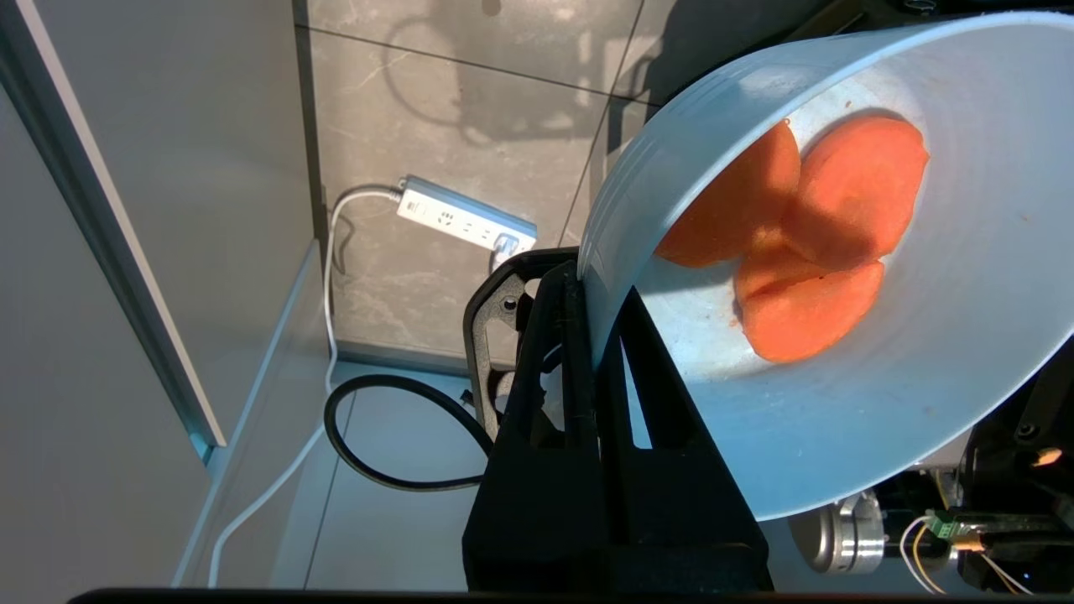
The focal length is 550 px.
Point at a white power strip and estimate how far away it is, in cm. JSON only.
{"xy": [466, 223], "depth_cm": 81.1}
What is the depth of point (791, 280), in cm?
14.2
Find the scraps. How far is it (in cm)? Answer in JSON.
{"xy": [805, 234], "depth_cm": 13.3}
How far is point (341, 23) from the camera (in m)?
0.630
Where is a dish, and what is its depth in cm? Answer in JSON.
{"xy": [839, 436], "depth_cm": 15.1}
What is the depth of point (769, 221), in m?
0.132
